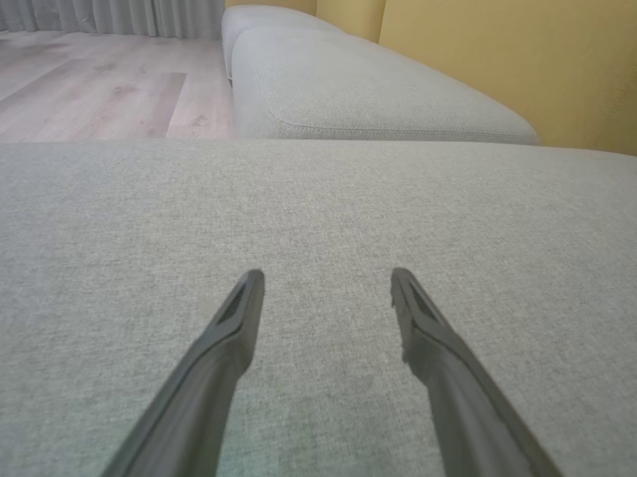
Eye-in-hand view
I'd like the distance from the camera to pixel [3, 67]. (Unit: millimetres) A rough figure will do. roughly 1752 mm
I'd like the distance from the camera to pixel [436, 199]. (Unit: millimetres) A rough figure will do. roughly 234 mm
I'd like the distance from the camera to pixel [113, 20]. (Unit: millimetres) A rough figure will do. roughly 2806 mm
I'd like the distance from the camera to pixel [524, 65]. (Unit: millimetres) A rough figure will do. roughly 702 mm
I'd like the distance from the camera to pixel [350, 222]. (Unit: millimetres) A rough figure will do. roughly 202 mm
